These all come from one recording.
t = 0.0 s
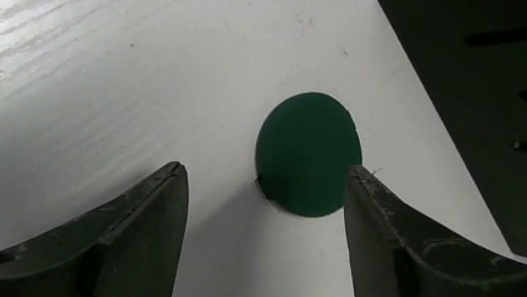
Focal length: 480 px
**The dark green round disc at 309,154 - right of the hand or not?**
Yes

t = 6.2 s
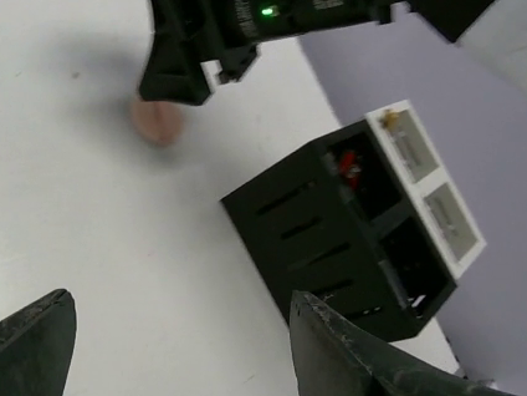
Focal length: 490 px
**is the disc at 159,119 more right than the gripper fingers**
No

